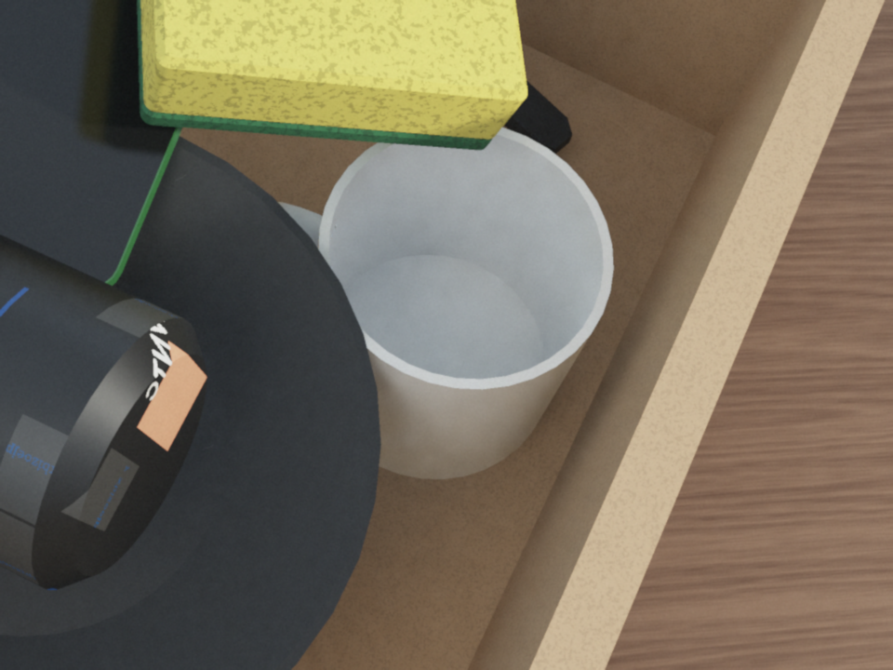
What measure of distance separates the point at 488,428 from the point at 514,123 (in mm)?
147

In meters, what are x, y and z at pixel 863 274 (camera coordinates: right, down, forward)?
(0.163, -0.024, 0.501)

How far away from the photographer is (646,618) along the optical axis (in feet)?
1.439

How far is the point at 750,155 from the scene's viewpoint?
0.329 m

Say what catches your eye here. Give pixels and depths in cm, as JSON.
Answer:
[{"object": "mug", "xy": [464, 291], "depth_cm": 46.8}]

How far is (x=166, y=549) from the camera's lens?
13.84 inches

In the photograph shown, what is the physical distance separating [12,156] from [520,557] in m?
0.208

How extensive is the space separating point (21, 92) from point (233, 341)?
8.8 centimetres

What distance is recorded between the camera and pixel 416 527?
1.433ft

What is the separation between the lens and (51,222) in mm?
340

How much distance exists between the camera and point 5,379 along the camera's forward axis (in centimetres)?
25.5

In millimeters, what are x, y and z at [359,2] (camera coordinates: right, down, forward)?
(-23, -86, 333)

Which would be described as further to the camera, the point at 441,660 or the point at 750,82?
the point at 750,82

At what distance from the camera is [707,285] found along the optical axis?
296 mm

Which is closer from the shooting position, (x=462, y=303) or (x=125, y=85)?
(x=125, y=85)

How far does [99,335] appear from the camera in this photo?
26.3 centimetres

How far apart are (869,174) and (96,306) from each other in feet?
1.162

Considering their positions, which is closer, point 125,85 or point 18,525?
point 18,525
